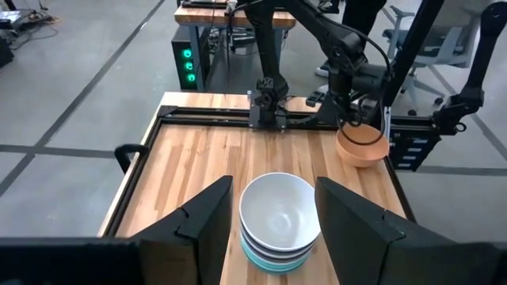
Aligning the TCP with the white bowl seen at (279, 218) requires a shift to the right.
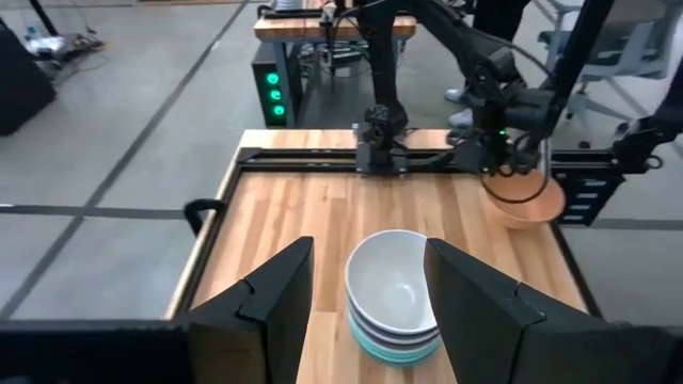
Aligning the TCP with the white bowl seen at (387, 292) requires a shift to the right.
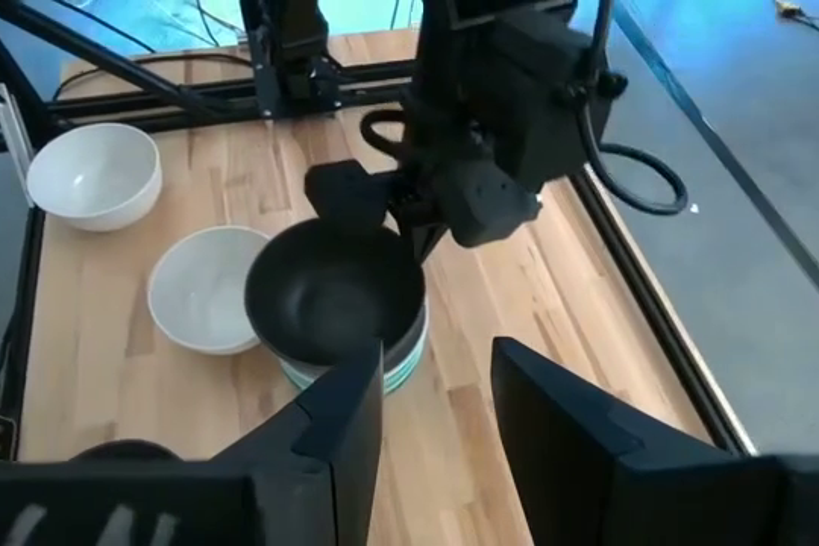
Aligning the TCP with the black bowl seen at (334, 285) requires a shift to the left.
